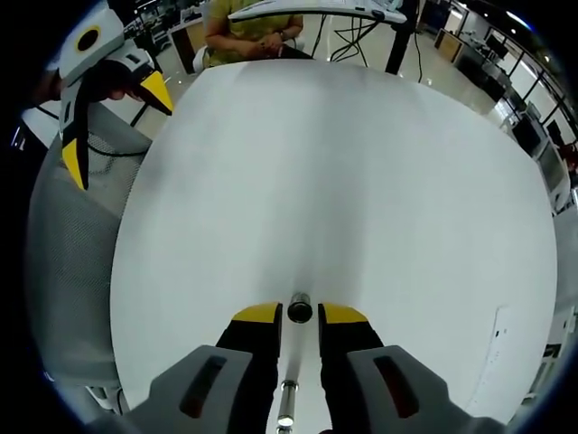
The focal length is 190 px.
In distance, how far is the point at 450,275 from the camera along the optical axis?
163 mm

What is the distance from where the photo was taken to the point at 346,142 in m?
0.21

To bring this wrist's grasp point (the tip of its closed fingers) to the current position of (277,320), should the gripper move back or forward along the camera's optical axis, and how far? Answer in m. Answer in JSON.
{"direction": "back", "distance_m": 0.037}

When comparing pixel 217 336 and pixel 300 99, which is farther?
pixel 300 99

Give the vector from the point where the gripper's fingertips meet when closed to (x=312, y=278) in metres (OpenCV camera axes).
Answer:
(0.010, -0.010, 0.043)

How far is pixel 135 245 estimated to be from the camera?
0.18m

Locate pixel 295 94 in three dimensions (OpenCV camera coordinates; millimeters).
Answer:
(-2, -192, 246)

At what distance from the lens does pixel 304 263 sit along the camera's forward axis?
0.17 m

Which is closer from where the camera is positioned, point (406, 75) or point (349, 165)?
point (349, 165)

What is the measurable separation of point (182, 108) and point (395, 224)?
1.231 feet

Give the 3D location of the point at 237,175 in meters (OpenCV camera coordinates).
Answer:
(-0.066, -0.050, 0.202)

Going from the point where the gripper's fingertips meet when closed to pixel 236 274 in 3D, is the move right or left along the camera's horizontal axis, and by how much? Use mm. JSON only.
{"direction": "left", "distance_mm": 62}

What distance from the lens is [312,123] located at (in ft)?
0.74

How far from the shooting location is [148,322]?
15.0 centimetres

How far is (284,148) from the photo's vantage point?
8.35 inches

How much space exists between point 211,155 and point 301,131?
0.12 meters

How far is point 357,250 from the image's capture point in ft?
0.58

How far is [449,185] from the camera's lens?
0.649ft

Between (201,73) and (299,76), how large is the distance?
0.23 meters

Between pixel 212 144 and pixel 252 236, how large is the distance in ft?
0.45

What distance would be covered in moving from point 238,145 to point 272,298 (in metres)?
0.18

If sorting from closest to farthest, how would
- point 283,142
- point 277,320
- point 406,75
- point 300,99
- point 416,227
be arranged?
point 277,320, point 416,227, point 283,142, point 300,99, point 406,75

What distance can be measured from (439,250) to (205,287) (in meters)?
0.26

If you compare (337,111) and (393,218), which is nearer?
(393,218)

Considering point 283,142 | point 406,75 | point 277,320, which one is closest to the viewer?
point 277,320

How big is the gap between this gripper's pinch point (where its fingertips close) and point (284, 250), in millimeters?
64

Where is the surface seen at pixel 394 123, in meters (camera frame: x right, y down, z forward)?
(0.142, -0.143, 0.228)
